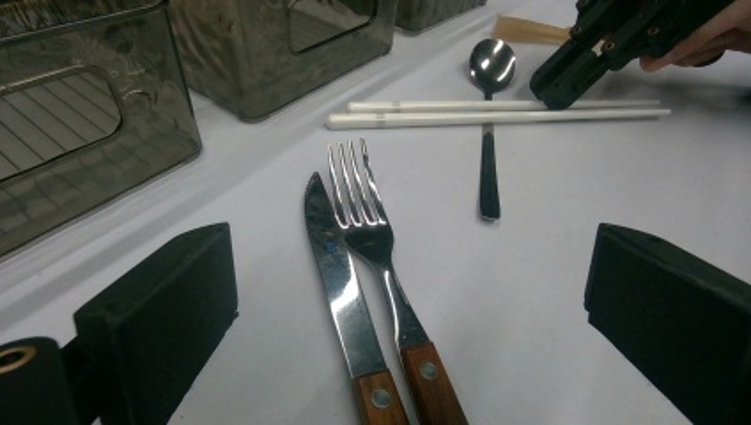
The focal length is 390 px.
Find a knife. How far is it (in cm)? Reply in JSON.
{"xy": [379, 402], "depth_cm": 12.3}
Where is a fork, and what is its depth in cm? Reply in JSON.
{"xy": [358, 209], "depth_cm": 18.9}
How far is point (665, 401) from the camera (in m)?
0.144
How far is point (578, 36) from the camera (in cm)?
25.3
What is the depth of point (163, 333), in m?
0.064
